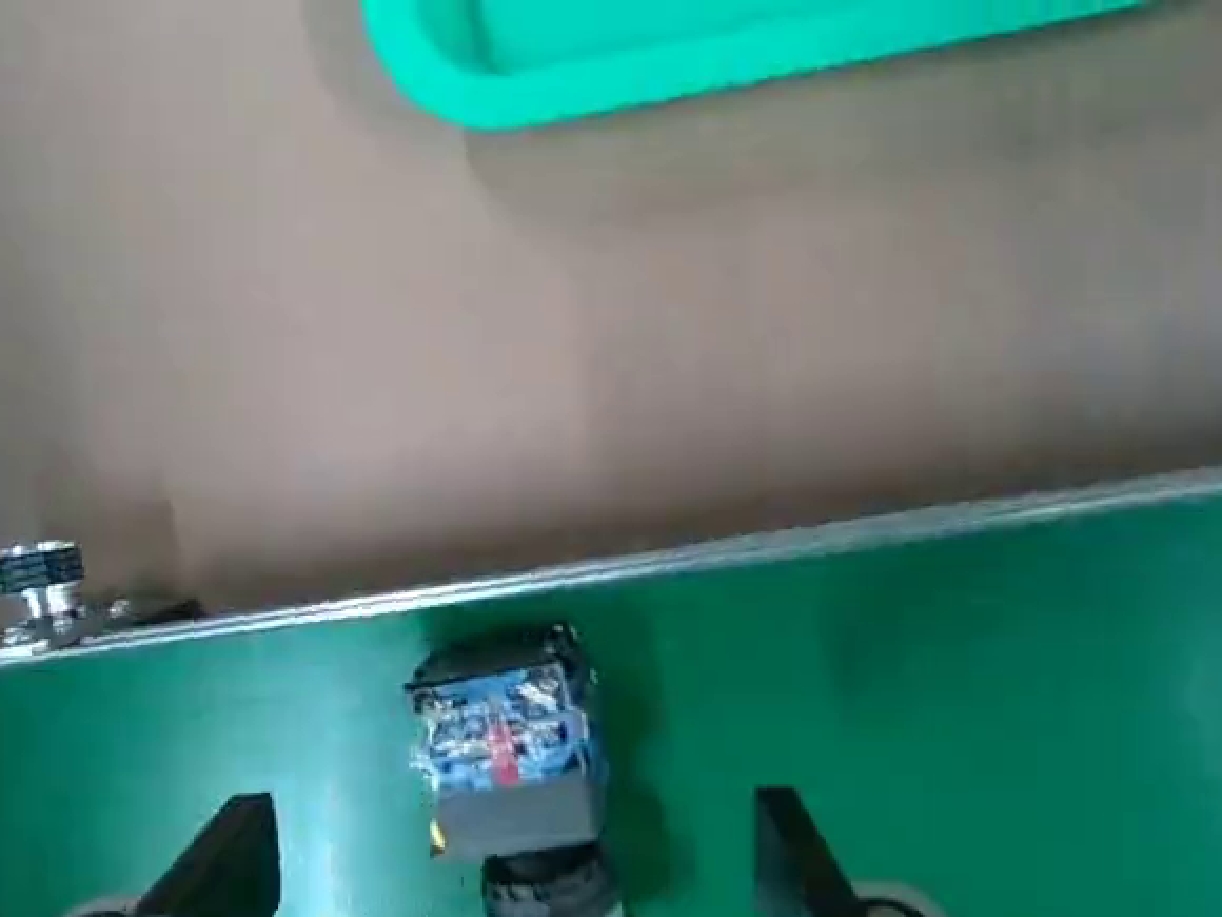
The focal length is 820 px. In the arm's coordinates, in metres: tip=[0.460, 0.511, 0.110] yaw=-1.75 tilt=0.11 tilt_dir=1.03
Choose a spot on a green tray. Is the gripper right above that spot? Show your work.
Green tray: at (510, 83)
Spot straight below the gripper: (545, 736)
Offset right in the image ≈ -0.012 m
Offset up in the image ≈ 0.162 m
Image right, in the arm's axes = (cos(yaw), sin(yaw)) = (cos(-1.75), sin(-1.75)) = (-0.178, -0.984)
Image up, in the arm's axes = (-sin(yaw), cos(yaw)) = (0.984, -0.178)
Move = offset right × image right + offset up × image up = -0.012 × (-0.178, -0.984) + 0.162 × (0.984, -0.178) = (0.162, -0.017) m
New position = tip + move = (0.460, 0.511) + (0.162, -0.017) = (0.622, 0.494) m
Length of the move = √(0.162² + (-0.017)²) = 0.163 m
Lined up (within 0.02 m)? 0.163 ≥ 0.02, so no
